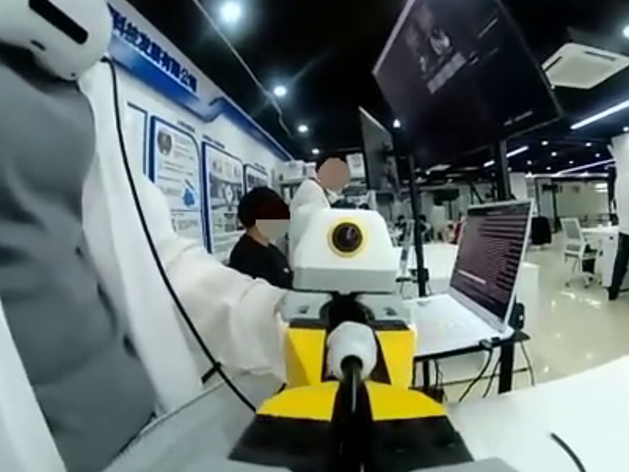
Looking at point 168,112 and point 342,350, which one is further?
point 168,112

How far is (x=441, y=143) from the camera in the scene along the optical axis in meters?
0.707

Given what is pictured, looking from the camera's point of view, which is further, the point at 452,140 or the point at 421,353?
the point at 452,140

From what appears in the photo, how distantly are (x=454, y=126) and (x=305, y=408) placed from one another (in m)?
0.669

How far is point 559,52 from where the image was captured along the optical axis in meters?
1.938

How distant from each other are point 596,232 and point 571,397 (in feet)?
13.416

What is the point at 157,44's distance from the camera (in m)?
2.069

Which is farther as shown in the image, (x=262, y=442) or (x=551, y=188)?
(x=551, y=188)

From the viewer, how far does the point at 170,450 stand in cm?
20.7

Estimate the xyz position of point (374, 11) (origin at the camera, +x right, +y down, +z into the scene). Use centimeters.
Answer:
(44.1, -189.7, 228.5)

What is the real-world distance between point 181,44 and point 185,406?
9.914 ft

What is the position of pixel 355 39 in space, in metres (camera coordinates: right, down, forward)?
(0.337, -1.876, 2.740)

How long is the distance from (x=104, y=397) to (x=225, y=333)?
0.531ft

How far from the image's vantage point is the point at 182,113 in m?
2.317

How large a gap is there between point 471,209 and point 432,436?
0.803 m

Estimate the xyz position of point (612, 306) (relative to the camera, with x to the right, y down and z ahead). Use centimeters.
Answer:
(305.1, 75.4, 231.5)

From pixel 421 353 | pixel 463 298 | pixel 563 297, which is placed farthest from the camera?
pixel 563 297

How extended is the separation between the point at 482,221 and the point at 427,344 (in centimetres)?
32.8

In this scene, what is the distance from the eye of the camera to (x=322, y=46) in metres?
2.859

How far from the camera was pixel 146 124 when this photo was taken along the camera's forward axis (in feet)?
6.141

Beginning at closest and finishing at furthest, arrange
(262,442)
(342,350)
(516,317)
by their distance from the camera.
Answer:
(262,442)
(342,350)
(516,317)

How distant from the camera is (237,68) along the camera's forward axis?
120.92 inches

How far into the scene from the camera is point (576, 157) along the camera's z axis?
421.8cm
